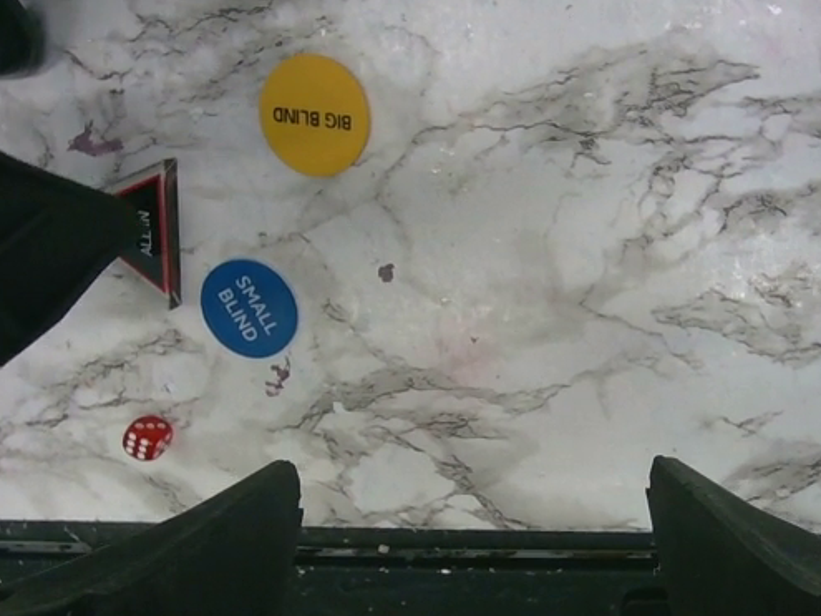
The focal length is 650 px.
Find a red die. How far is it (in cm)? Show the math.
Pixel: (146, 439)
Opposite edges: (129, 455), (164, 420)
Apparent span = sqrt((164 - 129)^2 + (455 - 420)^2) = 49 px
True span: about 2.5 cm
Depth = focal length * true span / apparent span = 650 * 2.5 / 49 = 33.2 cm
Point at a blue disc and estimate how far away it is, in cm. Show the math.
Pixel: (249, 306)
Opposite edges: (211, 271), (285, 345)
Apparent span = sqrt((285 - 211)^2 + (345 - 271)^2) = 105 px
True span: about 4.9 cm
Depth = focal length * true span / apparent span = 650 * 4.9 / 105 = 30.3 cm
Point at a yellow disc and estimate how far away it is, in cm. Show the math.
Pixel: (312, 103)
Opposite edges: (315, 55), (315, 175)
Apparent span = 175 - 55 = 120 px
True span: about 4.7 cm
Depth = focal length * true span / apparent span = 650 * 4.7 / 120 = 25.5 cm
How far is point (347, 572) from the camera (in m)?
0.377
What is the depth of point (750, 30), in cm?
23.6
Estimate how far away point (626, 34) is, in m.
0.243
